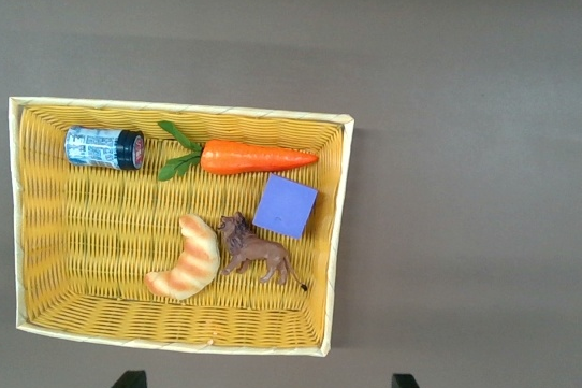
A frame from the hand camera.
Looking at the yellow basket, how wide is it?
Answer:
Looks like 0.381 m.
